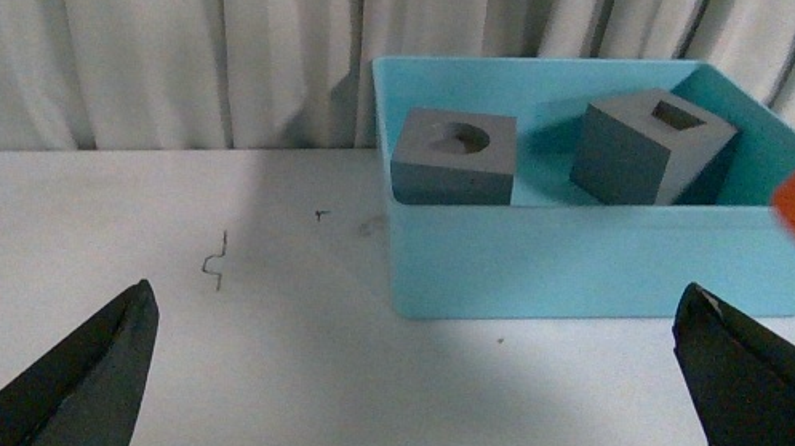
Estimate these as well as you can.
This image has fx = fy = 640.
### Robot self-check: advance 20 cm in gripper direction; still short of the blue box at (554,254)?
yep

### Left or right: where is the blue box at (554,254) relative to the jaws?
I'd say right.

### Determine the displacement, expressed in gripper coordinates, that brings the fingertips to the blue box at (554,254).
Move the gripper 12.4 cm right, 18.7 cm down and 24.2 cm forward.

